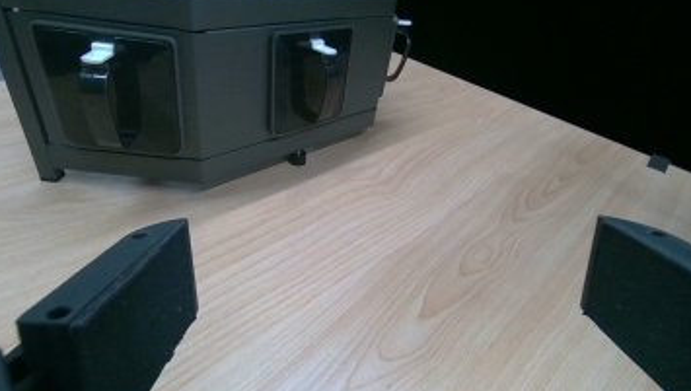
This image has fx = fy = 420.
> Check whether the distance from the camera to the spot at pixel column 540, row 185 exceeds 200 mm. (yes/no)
Yes.
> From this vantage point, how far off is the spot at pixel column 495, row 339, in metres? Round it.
Close to 0.30 m.
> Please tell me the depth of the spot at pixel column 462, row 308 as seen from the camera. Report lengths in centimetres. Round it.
Approximately 32 cm.
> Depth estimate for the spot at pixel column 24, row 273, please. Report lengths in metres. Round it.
Close to 0.28 m.
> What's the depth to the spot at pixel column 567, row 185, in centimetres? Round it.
52 cm, roughly.
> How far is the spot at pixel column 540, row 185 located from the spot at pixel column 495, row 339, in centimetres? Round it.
About 27 cm apart.
